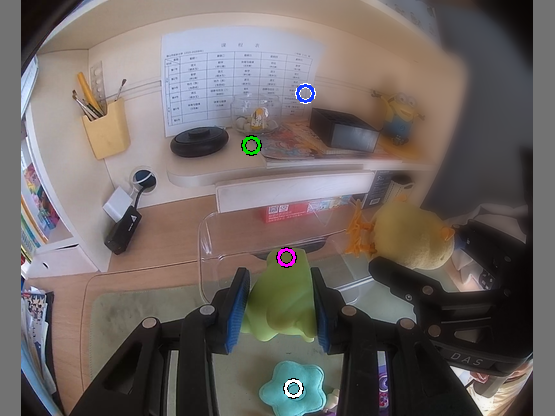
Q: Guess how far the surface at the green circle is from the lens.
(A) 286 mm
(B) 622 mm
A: A
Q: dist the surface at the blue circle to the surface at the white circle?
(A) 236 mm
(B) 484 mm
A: B
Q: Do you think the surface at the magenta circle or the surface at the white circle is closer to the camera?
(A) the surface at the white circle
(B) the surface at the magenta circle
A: B
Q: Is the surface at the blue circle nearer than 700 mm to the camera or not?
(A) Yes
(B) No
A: A
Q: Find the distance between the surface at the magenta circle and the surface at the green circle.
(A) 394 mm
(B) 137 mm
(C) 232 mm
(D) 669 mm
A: C
